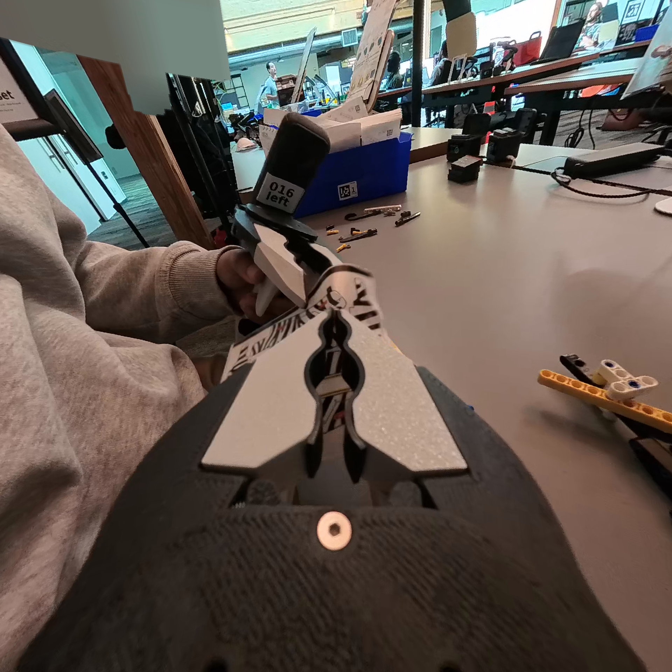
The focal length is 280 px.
1. Tell me the distance from the viewpoint to the black-and-white printed sticker sheet seen at (349, 291).
Depth: 0.16 m.
2. Length of the straight line joining the spot at (600, 3) and the black-and-white printed sticker sheet seen at (349, 291)?
Close to 8.55 m.
3. How long would a straight line from the spot at (398, 43) to the spot at (573, 562) be?
Best guess: 7.04 m.
4. Say the depth of the spot at (600, 3).
I'd say 4.79 m.
5. What's the depth of the spot at (573, 562) in this frame?
It's 0.05 m away.
6. So how far away from us is the spot at (404, 5) in this picture?
It's roughly 4.98 m from the lens.
7. Which one is more distant from the lens: the spot at (617, 442) or the spot at (494, 123)?
The spot at (494, 123) is the more distant one.
